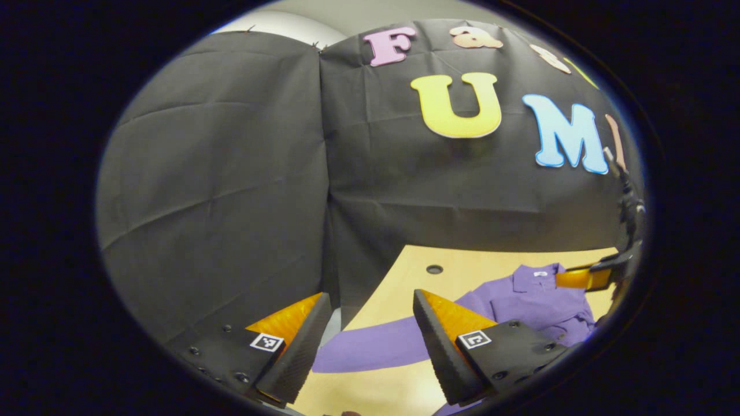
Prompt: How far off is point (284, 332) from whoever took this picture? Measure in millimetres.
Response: about 75 millimetres

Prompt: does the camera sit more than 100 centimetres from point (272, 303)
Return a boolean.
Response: false

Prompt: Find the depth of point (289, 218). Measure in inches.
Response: about 31.7 inches

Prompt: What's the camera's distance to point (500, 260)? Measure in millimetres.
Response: about 533 millimetres

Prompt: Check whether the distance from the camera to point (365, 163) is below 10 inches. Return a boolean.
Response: false

